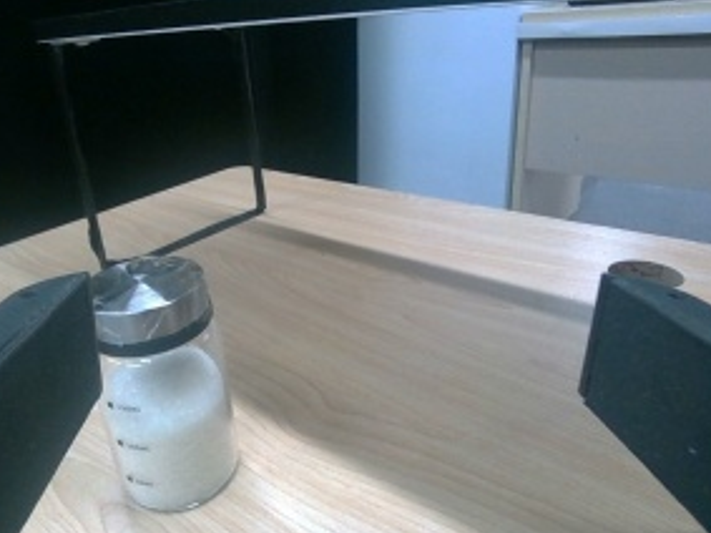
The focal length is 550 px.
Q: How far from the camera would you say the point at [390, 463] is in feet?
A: 1.1
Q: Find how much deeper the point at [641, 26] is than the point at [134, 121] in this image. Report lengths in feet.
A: 1.8
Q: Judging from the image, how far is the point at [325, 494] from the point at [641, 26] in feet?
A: 5.3
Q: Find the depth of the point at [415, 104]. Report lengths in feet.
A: 6.6
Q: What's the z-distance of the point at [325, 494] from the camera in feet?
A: 1.0
